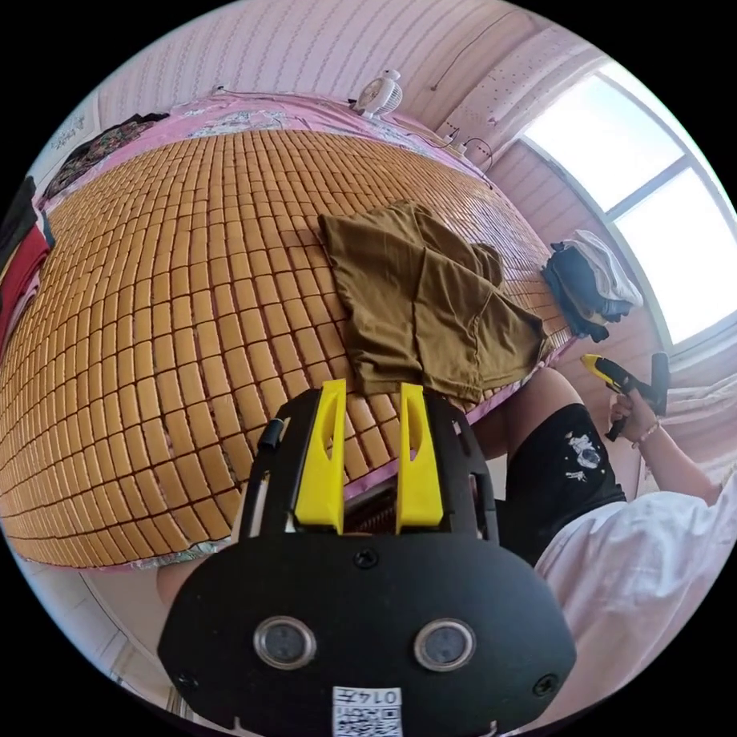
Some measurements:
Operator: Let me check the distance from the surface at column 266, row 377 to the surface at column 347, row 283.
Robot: 18.1 centimetres
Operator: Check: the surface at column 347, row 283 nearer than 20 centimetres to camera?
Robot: No
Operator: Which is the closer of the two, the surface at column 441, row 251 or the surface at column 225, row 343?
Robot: The surface at column 225, row 343 is closest.
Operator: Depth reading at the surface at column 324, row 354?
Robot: Around 27.7 centimetres.
